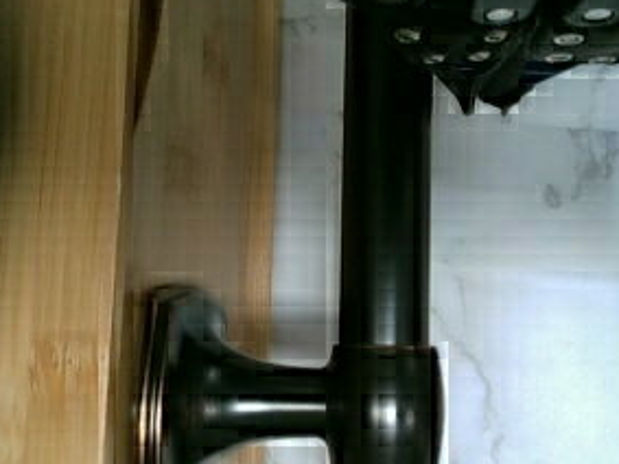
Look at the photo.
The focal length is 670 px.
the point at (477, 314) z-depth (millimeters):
221
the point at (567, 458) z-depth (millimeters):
211
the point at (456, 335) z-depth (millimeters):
221
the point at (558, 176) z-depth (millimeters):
221
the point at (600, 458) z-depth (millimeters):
209
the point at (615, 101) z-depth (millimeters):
220
